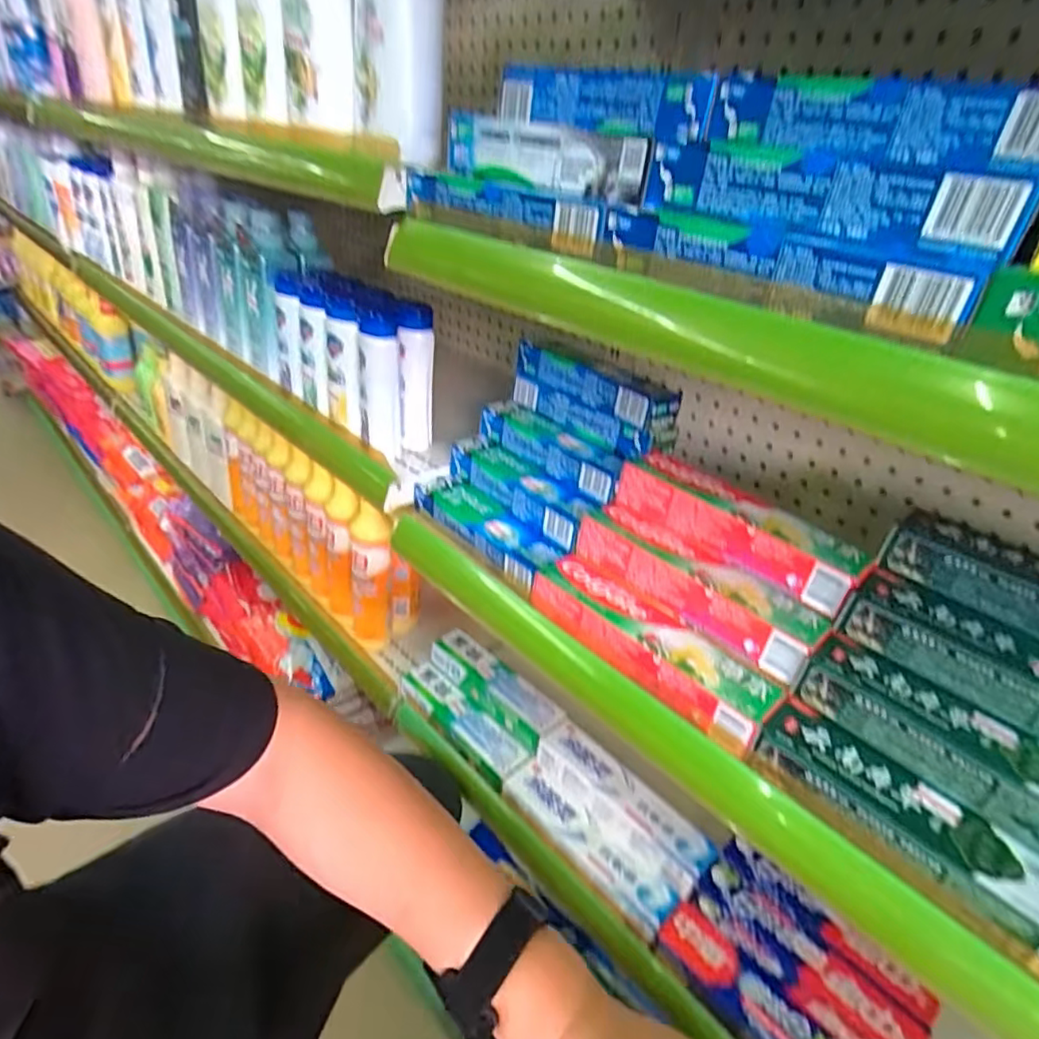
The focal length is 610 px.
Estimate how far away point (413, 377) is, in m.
0.653
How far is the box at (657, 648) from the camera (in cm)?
48.3
